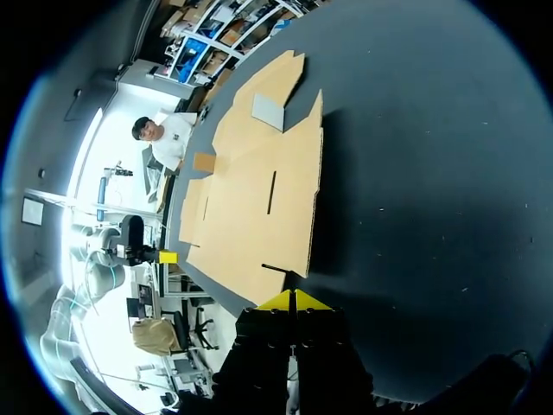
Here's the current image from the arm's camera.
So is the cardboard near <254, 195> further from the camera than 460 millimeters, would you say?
no
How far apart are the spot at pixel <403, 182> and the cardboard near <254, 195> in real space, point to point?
150 millimeters
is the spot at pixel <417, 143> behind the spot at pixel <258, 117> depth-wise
no
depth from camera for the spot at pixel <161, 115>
2099 millimeters
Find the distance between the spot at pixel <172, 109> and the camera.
2368 millimeters
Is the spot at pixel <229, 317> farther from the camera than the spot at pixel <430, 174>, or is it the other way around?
the spot at pixel <229, 317>
